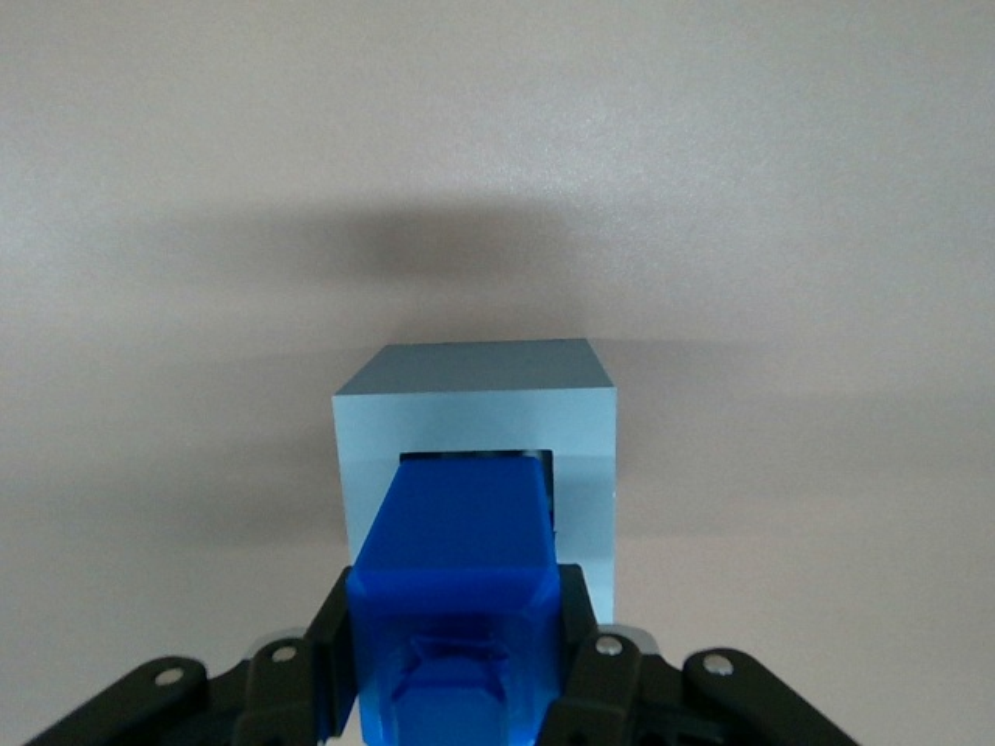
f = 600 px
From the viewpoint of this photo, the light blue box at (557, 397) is 7.5 inches away.
